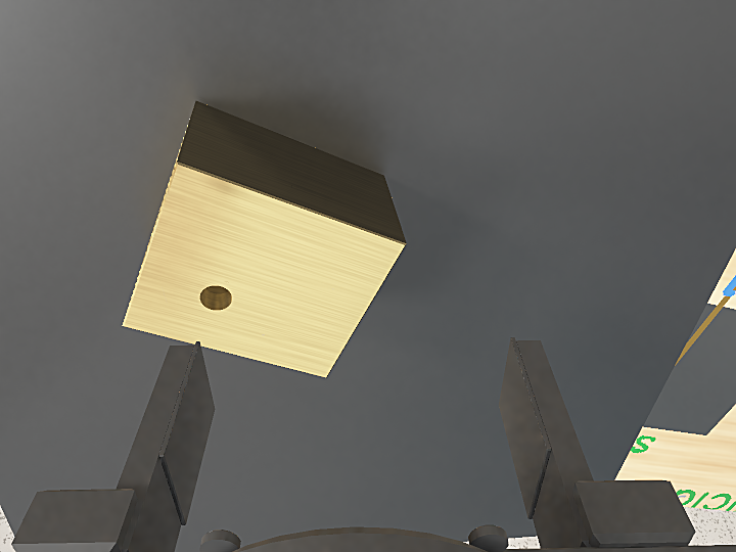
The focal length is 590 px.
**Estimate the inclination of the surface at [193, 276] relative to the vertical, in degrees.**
90 deg

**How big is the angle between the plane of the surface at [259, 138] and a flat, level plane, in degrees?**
90 deg

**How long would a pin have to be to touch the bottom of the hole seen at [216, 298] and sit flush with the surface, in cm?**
0.9 cm

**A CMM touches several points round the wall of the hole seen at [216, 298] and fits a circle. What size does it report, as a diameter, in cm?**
1.0 cm

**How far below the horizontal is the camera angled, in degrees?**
53 deg

